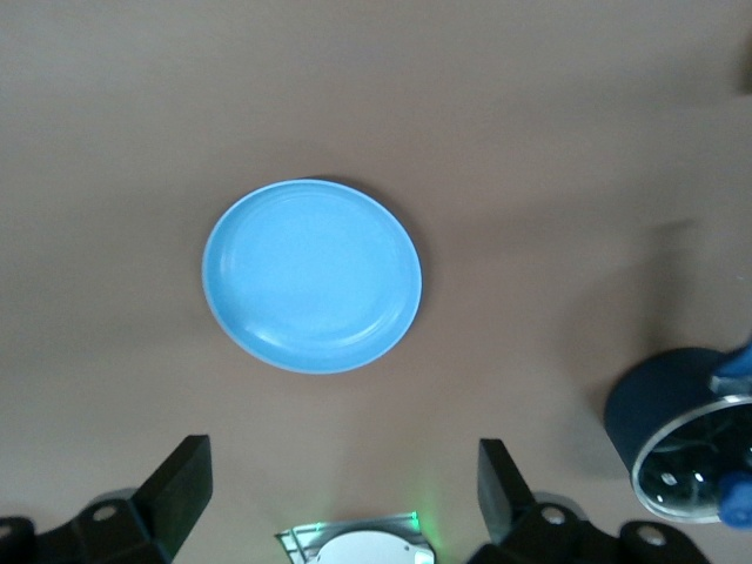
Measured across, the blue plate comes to 0.20 m.
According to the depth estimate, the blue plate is 0.42 m from the camera.
